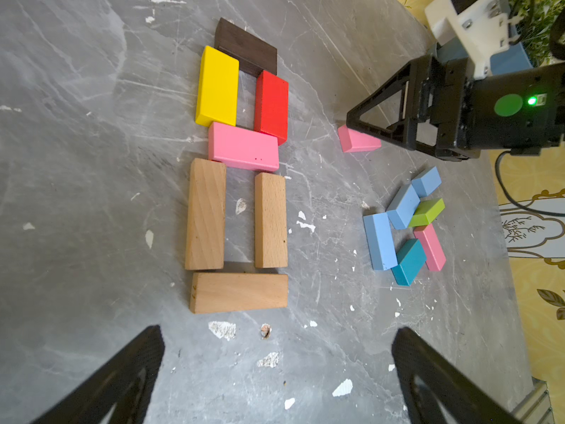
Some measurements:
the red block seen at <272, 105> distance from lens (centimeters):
22
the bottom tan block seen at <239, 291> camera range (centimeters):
17
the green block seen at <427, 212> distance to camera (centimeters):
32
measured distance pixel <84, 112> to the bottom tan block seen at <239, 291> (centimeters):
15
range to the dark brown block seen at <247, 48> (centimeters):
21
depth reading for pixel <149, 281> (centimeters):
15
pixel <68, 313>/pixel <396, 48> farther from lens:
pixel <396, 48>
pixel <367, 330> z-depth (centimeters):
26
